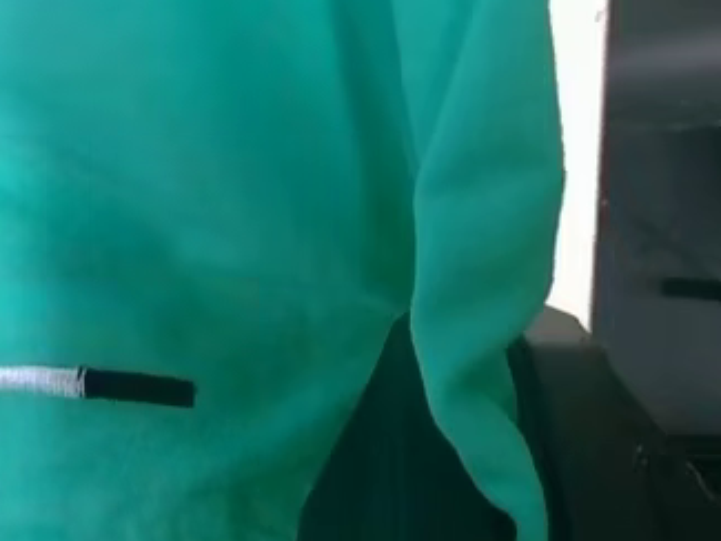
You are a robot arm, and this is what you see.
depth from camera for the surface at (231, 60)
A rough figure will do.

The distance from the camera to the surface at (231, 60) is 10 centimeters.

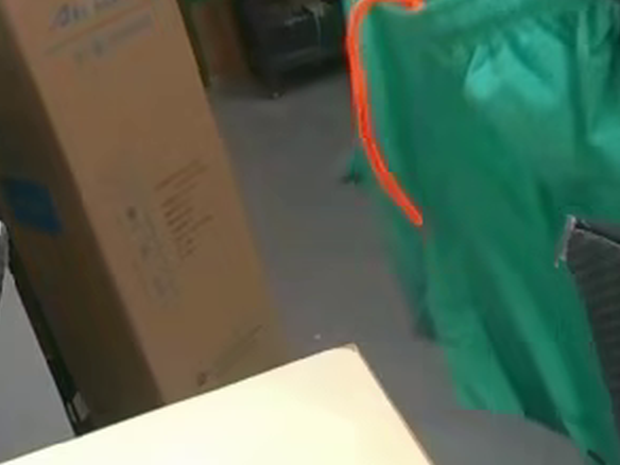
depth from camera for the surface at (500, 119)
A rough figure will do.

The distance from the camera to the surface at (500, 119) is 37 centimeters.

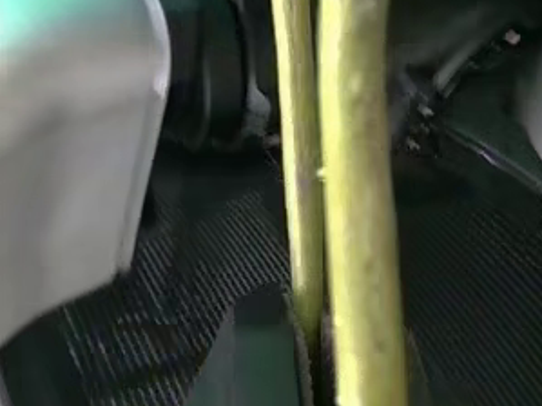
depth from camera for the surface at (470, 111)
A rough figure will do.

The distance from the camera to the surface at (470, 111) is 25 centimeters.

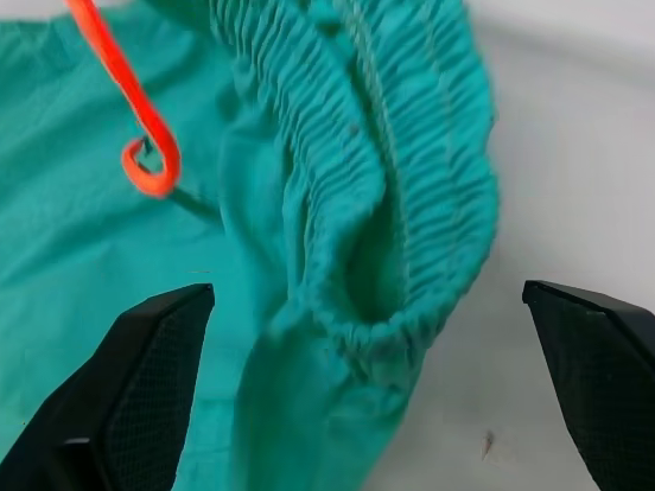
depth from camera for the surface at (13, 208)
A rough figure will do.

The distance from the camera to the surface at (13, 208) is 18 centimeters.

